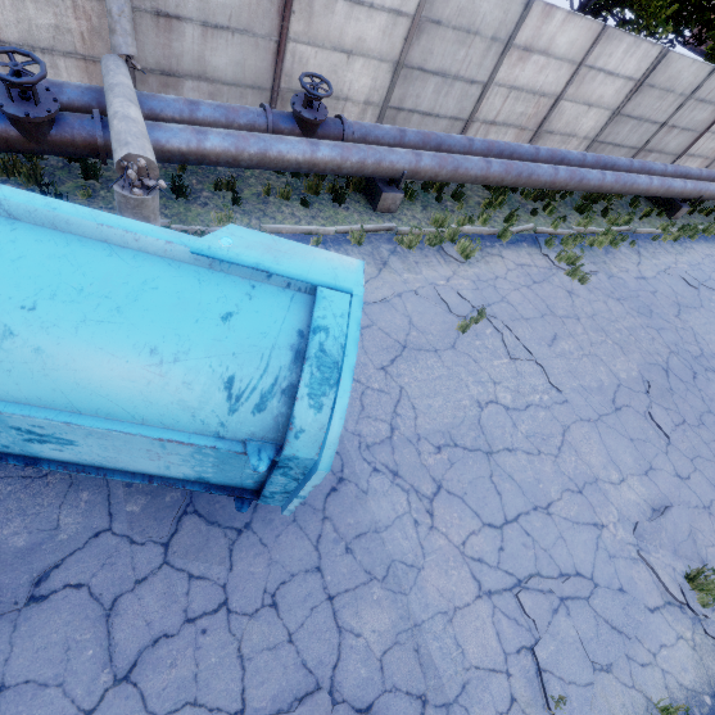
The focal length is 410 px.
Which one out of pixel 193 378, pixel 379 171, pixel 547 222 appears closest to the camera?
pixel 193 378

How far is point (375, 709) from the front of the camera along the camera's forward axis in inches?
157

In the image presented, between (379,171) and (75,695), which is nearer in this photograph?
(75,695)

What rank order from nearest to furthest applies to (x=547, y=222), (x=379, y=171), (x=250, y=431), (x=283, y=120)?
(x=250, y=431) < (x=283, y=120) < (x=379, y=171) < (x=547, y=222)

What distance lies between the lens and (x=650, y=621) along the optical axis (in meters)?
5.52

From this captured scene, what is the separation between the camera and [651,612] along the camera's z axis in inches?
220

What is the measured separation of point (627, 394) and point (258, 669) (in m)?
7.95

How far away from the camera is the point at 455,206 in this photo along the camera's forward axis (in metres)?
10.6

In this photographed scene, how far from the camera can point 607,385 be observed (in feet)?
27.0

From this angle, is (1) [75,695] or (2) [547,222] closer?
(1) [75,695]

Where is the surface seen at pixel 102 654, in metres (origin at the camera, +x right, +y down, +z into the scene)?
(-2.28, 2.64, 3.56)

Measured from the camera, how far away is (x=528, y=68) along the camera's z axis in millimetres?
11373

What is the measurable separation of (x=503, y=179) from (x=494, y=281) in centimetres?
279

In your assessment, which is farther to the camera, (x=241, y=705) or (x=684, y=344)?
(x=684, y=344)

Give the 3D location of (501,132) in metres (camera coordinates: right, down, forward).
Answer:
(4.37, -6.87, 12.82)

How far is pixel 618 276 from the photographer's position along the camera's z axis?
1119 centimetres

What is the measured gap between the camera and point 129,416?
283cm

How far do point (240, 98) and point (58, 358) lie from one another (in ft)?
28.4

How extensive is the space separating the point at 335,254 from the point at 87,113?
594 cm

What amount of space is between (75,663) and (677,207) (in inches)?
769

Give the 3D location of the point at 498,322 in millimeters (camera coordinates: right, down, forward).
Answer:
(2777, -683, 8243)

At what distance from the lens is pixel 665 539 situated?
636 cm

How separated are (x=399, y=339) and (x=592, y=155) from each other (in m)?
9.88
